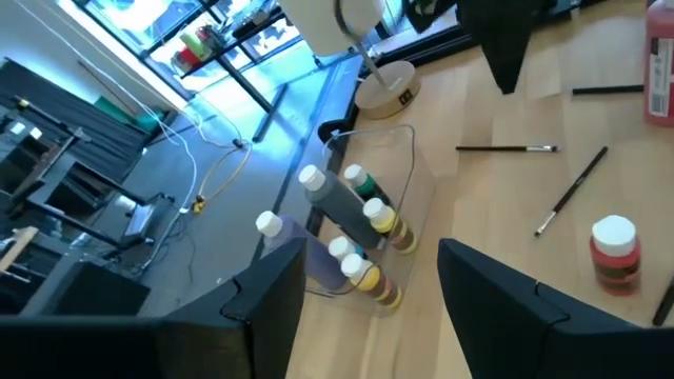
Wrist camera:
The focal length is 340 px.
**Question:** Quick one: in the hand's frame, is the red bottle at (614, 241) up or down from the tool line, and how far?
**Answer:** down: 6.9 cm

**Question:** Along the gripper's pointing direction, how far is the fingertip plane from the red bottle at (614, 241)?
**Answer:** 13.7 cm

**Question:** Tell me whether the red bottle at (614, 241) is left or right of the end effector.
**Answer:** right

